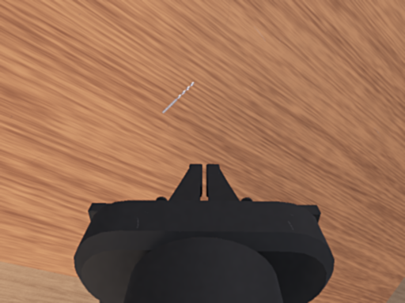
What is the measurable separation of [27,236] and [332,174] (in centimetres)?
50.2

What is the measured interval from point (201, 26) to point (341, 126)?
1.001ft

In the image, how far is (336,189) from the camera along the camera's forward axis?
54.6cm

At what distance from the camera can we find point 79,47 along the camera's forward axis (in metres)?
0.326

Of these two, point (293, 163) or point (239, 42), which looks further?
point (293, 163)

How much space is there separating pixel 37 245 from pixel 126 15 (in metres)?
0.321

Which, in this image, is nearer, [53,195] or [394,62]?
[53,195]

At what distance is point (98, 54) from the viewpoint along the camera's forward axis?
33.5cm

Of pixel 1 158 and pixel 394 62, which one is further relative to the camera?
pixel 394 62

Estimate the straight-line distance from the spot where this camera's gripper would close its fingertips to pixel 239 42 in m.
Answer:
0.282

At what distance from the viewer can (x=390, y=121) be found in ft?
1.765

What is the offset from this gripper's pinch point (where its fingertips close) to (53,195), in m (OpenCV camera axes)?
(-0.195, 0.047, 0.207)

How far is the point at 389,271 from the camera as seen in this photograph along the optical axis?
27.75 inches

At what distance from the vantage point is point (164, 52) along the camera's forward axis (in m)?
0.360

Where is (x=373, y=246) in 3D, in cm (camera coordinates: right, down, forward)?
(38.9, 21.8, 64.7)

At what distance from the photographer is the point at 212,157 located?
43.1cm

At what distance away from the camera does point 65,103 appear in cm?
34.0

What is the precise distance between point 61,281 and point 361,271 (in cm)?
140.4

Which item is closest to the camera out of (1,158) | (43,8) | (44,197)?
(43,8)

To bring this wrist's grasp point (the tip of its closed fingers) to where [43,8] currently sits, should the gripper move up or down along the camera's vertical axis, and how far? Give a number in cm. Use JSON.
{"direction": "up", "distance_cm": 16.4}

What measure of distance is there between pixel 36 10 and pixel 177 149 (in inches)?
9.07

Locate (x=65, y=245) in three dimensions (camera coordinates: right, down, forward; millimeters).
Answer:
(-192, 132, 396)

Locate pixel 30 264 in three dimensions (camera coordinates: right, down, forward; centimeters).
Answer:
(-23.5, 15.5, 38.8)

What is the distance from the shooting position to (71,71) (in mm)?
331

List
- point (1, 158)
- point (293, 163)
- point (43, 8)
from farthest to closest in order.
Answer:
point (293, 163) → point (1, 158) → point (43, 8)

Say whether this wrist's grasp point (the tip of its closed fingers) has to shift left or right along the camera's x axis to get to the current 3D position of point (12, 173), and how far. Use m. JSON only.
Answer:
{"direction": "left", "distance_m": 0.232}

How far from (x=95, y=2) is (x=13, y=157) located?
205 mm
